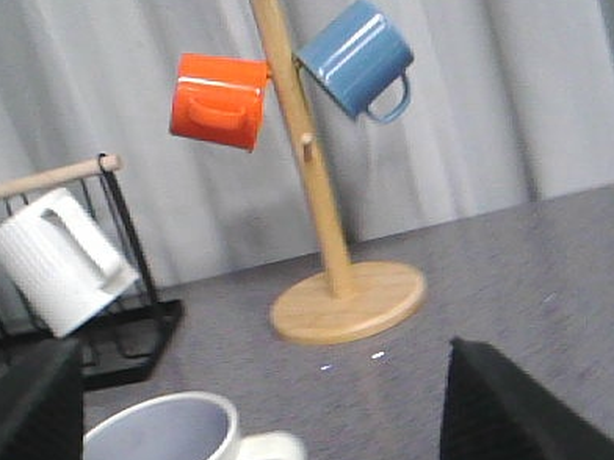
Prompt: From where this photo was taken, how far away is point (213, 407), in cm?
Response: about 37.0 centimetres

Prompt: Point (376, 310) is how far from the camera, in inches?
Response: about 24.7 inches

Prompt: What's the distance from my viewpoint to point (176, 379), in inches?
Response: about 24.3 inches

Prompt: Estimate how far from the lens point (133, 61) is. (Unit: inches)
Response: about 30.6 inches

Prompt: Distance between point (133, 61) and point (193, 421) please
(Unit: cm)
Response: about 49.2 centimetres

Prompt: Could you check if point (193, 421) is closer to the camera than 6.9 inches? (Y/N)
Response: N

